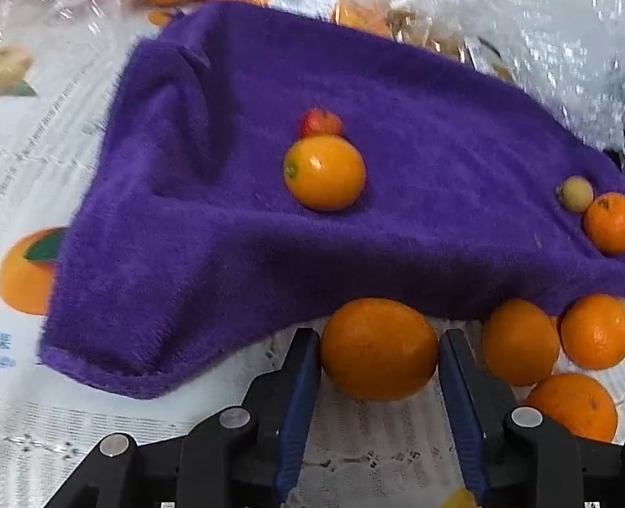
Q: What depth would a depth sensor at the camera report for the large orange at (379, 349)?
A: 4.3 inches
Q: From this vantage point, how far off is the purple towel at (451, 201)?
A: 8.3 inches
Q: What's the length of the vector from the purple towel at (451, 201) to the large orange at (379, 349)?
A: 5.1 inches
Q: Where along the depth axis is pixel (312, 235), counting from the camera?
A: 4.9 inches
